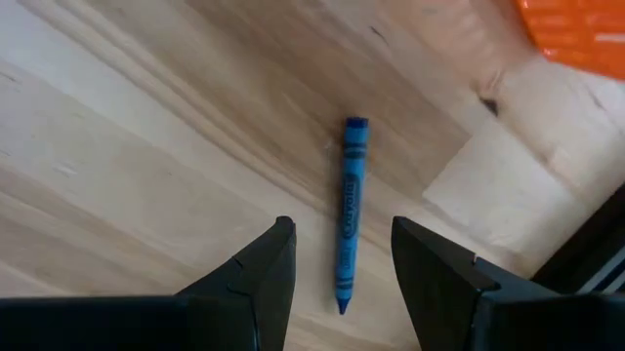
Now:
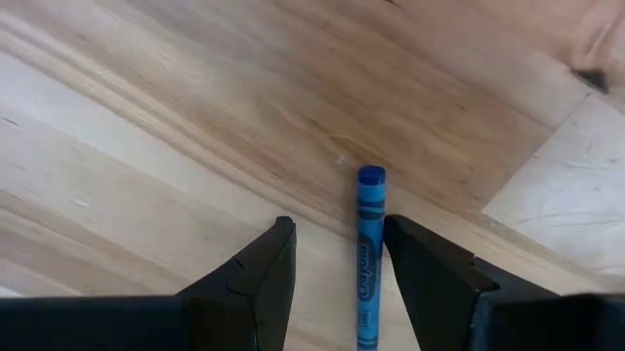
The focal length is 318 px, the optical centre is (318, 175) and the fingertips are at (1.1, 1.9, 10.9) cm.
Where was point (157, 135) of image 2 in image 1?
[172, 109]
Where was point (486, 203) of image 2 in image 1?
[426, 188]
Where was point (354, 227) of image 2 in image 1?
[336, 205]
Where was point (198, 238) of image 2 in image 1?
[190, 213]
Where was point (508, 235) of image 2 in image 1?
[438, 214]
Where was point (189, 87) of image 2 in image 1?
[215, 72]
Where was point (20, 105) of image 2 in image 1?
[24, 61]
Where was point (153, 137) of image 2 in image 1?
[168, 111]
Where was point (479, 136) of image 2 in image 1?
[425, 137]
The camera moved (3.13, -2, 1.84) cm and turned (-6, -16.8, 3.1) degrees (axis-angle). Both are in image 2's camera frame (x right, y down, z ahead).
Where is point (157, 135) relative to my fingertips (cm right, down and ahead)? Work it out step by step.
In image 1: (172, 109)
Lens distortion: small
Without the rotation = (172, 109) rotated by (6, 16.8, -3.1) degrees = (268, 86)
Disparity in x = 268 - 157 = 111 px
Pixels from centre = 268 - 318 = -50 px
Depth = (focal length · move right - pixels from centre · move ahead) / disparity = (318 · 3.13 - (-50) · 1.84) / 111 = (995.34 - (-92)) / 111 = 1087.34 / 111 = 9.8 cm
Right of the camera = (x - centre x) · depth / focal length = (157 - 318) · 9.8 / 318 = -5.0 cm
Down from the camera = (y - centre y) · depth / focal length = (135 - 175) · 9.8 / 318 = -1.2 cm
From the fingertips = (right, down, depth) - fingertips = (-5.0, -1.2, 9.8) - (1.1, 1.9, 10.9) = (-6.1, -3.1, -1.1) cm
Is that point where the fingertips would close? no
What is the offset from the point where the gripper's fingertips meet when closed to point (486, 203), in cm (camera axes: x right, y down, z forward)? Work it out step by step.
In image 1: (426, 188)
Lens distortion: small
Without the rotation = (426, 188) rotated by (6, 16.8, -3.1) degrees = (545, 144)
Disparity in x = 545 - 486 = 59 px
Pixels from centre = 545 - 318 = 227 px
Depth = (focal length · move right - pixels from centre · move ahead) / disparity = (318 · 3.13 - 227 · 1.84) / 59 = (995.34 - 417.68) / 59 = 577.66 / 59 = 9.8 cm
Right of the camera = (x - centre x) · depth / focal length = (486 - 318) · 9.8 / 318 = 5.2 cm
Down from the camera = (y - centre y) · depth / focal length = (203 - 175) · 9.8 / 318 = 0.9 cm
From the fingertips = (right, down, depth) - fingertips = (5.2, 0.9, 9.8) - (1.1, 1.9, 10.9) = (4.1, -1.0, -1.1) cm
Is that point where the fingertips would close? maybe
